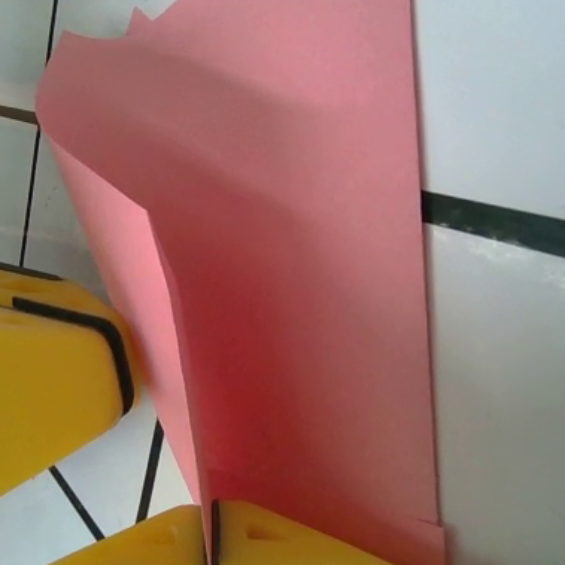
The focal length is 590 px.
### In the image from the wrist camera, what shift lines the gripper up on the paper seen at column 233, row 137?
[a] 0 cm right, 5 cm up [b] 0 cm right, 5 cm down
a

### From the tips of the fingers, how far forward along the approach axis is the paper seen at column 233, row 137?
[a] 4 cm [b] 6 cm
a

